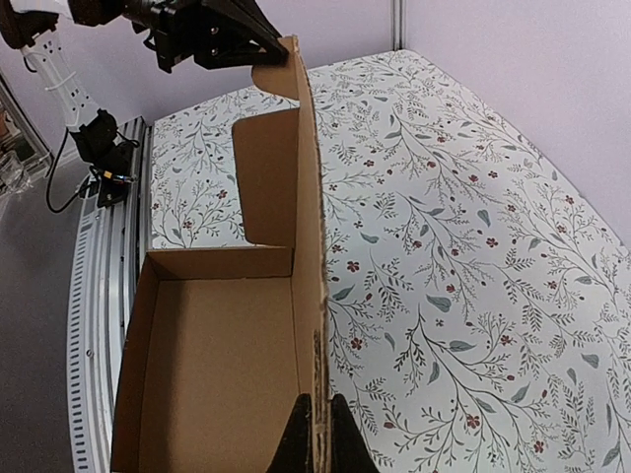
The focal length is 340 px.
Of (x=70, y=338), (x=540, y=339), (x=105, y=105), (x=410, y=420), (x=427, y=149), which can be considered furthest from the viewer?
(x=105, y=105)

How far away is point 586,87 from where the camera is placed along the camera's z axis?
36.9 cm

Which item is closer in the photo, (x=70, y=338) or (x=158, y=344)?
(x=158, y=344)

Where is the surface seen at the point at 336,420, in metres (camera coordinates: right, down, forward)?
(0.005, 0.046, 0.075)

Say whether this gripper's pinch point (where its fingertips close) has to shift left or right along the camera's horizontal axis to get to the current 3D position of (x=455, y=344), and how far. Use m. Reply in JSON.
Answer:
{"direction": "right", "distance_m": 0.160}

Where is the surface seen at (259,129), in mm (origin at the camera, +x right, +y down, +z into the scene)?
(-47, -86, 264)

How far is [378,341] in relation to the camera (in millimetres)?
371

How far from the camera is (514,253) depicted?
413 millimetres

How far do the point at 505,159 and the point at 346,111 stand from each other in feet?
1.05

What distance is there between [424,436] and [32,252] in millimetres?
766

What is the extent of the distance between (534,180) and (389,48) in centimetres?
59.8

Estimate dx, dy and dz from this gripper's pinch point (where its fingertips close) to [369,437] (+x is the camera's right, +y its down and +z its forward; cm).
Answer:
(5.4, 16.1, 21.5)

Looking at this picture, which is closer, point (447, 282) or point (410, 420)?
point (410, 420)

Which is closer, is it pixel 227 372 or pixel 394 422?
pixel 394 422

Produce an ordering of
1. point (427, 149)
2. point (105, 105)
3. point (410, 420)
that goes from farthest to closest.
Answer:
point (105, 105), point (427, 149), point (410, 420)

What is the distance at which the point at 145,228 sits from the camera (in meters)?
0.52

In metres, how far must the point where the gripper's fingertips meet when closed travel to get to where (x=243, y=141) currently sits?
0.23

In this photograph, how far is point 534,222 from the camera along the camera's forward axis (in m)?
0.44

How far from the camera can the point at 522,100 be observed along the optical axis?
0.52 metres

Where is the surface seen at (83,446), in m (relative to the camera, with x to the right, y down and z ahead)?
(-0.309, 0.281, 0.308)

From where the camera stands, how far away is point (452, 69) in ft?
2.26

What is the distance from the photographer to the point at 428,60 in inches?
30.01

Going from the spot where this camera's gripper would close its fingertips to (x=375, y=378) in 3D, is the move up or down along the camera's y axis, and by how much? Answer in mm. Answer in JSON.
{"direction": "down", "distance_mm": 107}

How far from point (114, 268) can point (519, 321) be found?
1.946 feet

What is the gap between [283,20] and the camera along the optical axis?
2.304 feet

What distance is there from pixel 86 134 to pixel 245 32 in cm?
45.4

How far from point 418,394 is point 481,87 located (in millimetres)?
624
